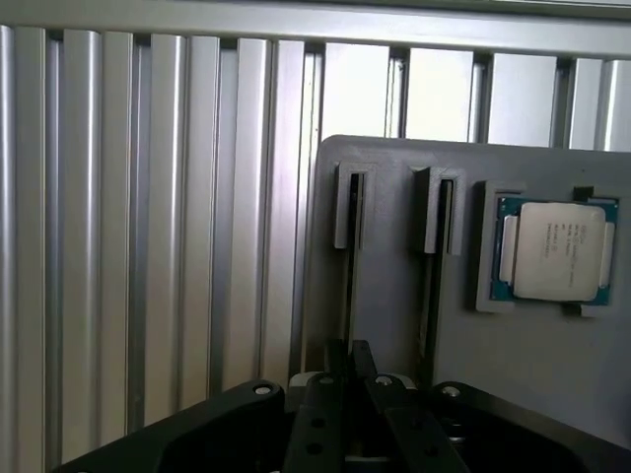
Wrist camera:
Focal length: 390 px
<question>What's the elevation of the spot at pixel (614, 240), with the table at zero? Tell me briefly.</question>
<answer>The spot at pixel (614, 240) is 0.019 m above the table.</answer>
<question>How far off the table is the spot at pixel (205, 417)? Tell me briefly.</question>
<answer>The spot at pixel (205, 417) is 0.098 m above the table.</answer>
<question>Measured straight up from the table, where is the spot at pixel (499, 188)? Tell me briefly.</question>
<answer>The spot at pixel (499, 188) is 0.019 m above the table.</answer>
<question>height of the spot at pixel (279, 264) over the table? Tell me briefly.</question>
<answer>Measured up from the table, the spot at pixel (279, 264) is at 0.000 m.</answer>
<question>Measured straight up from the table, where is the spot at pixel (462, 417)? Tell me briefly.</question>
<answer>Relative to the table, the height of the spot at pixel (462, 417) is 0.092 m.</answer>
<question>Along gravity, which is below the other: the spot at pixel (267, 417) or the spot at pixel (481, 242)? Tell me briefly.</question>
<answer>The one that's lower is the spot at pixel (481, 242).</answer>
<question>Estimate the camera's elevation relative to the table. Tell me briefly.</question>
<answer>The lens's height over the table is 0.185 m.</answer>
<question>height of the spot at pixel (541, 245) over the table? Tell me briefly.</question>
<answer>Measured up from the table, the spot at pixel (541, 245) is at 0.022 m.</answer>
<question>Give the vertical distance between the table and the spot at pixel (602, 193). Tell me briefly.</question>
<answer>The spot at pixel (602, 193) is 0.019 m above the table.</answer>
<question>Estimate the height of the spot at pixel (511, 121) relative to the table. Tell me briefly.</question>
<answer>Relative to the table, the height of the spot at pixel (511, 121) is 0.000 m.</answer>
